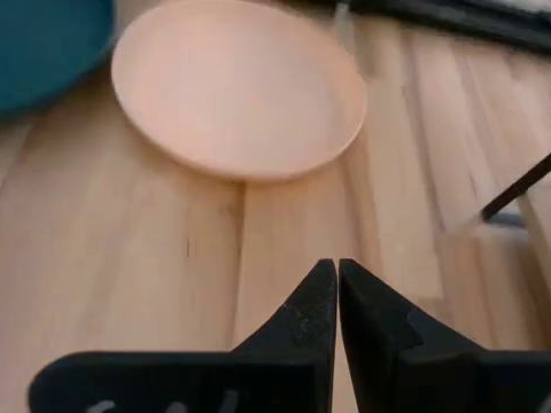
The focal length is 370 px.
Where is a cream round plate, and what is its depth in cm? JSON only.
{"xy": [240, 86], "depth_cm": 29.3}
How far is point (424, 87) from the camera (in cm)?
35.0
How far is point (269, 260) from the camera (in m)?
0.23
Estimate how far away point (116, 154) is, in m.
0.24
